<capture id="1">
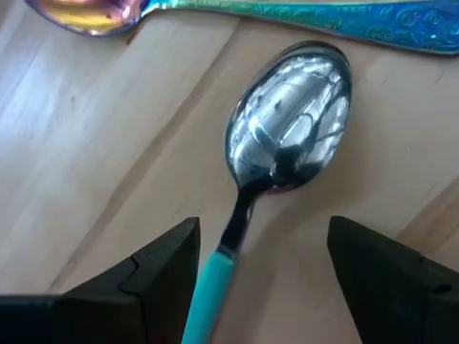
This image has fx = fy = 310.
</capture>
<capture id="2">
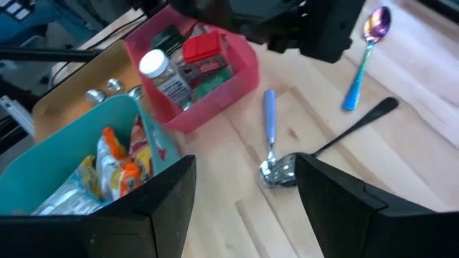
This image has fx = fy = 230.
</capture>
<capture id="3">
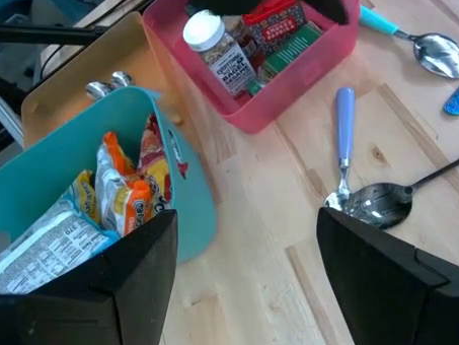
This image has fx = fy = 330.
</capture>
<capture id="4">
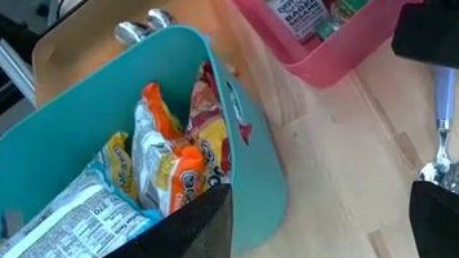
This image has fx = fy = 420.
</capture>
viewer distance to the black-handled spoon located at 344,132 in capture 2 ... 32.9 centimetres
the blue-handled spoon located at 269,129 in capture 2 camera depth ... 36.5 centimetres
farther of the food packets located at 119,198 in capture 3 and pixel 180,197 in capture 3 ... the food packets located at 119,198 in capture 3
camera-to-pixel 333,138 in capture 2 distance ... 33.3 centimetres
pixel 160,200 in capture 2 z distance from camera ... 6.7 centimetres
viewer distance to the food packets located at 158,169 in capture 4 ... 35.5 centimetres
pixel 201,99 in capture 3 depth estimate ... 46.2 centimetres
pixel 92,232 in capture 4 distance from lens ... 37.1 centimetres
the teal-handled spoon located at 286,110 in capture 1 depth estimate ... 10.4 centimetres
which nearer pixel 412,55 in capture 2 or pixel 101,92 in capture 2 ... pixel 412,55 in capture 2
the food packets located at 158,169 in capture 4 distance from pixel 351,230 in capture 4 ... 16.8 centimetres
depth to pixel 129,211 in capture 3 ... 33.7 centimetres
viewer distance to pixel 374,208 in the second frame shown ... 6.2 centimetres
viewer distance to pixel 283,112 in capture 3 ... 40.0 centimetres
